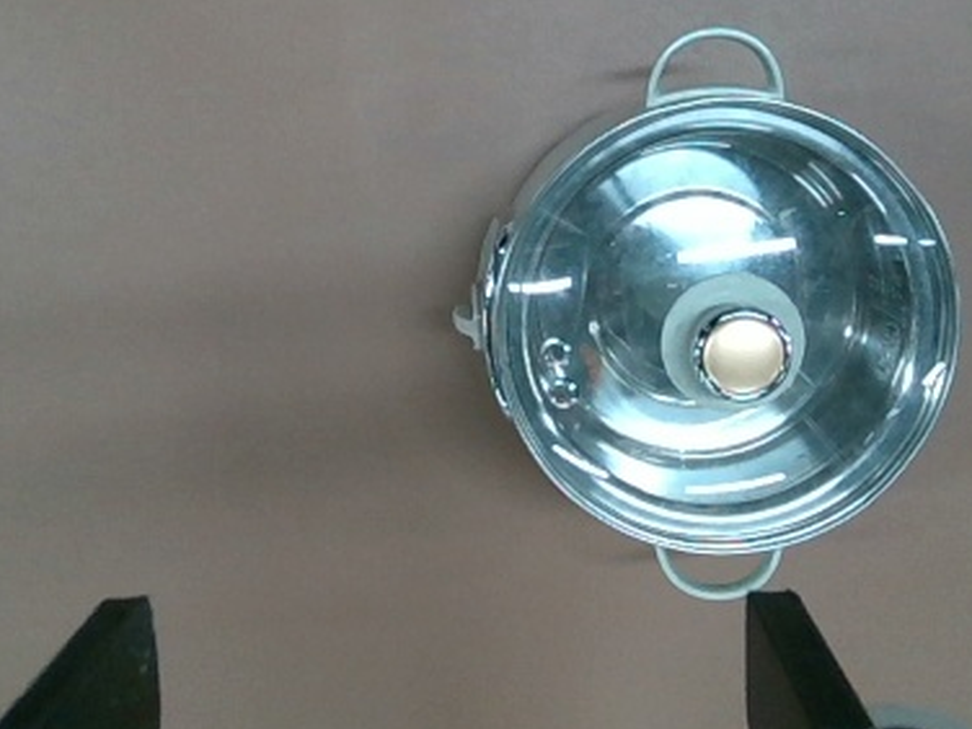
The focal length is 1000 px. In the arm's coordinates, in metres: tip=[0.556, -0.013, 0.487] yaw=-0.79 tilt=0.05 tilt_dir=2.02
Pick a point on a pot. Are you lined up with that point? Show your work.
Pot: at (709, 319)
Where the gripper would land: (527, 288)
Offset right in the image: about 0.089 m
Offset up in the image: about -0.008 m
Image right, in the arm's axes = (cos(yaw), sin(yaw)) = (cos(-0.79), sin(-0.79)) = (0.704, -0.710)
Image up, in the arm's axes = (-sin(yaw), cos(yaw)) = (0.710, 0.704)
Move = offset right * image right + offset up * image up = 0.089 * (0.704, -0.710) + (-0.008) * (0.710, 0.704) = (0.057, -0.069) m
Goal = tip + move = (0.556, -0.013) + (0.057, -0.069) = (0.613, -0.082) m
Length of the move = sqrt(0.057^2 + (-0.069)^2) = 0.089 m
Lined up (within 0.02 m)? 0.089 >= 0.02, so no
